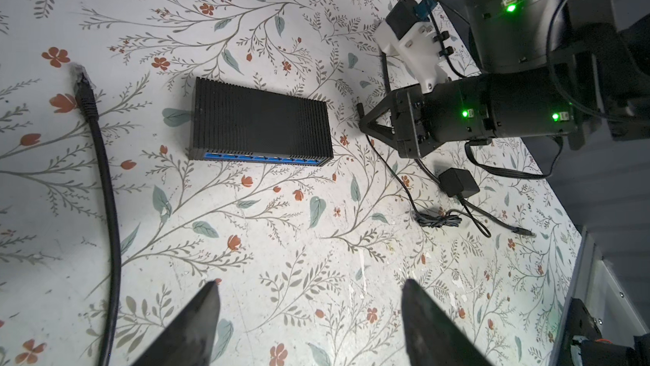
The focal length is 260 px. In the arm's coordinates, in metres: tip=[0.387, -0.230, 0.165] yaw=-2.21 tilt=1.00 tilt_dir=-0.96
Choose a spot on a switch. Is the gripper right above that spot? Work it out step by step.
Switch: pixel (260, 120)
Spot straight below the gripper: (228, 291)
Error right in the picture ≈ 0.007 m
Error up in the picture ≈ 0.138 m
Picture right, in the arm's axes = (cos(yaw), sin(yaw)) = (cos(-2.21), sin(-2.21)) = (-0.597, -0.803)
Picture up, in the arm's axes = (-sin(yaw), cos(yaw)) = (0.803, -0.597)
Move = error right × picture right + error up × picture up = 0.007 × (-0.597, -0.803) + 0.138 × (0.803, -0.597) = (0.107, -0.088) m
Goal = tip + move = (0.387, -0.230) + (0.107, -0.088) = (0.494, -0.318) m
Distance to move = √(0.107² + (-0.088)²) = 0.139 m
Lined up (within 0.02 m)? 0.139 ≥ 0.02, so no
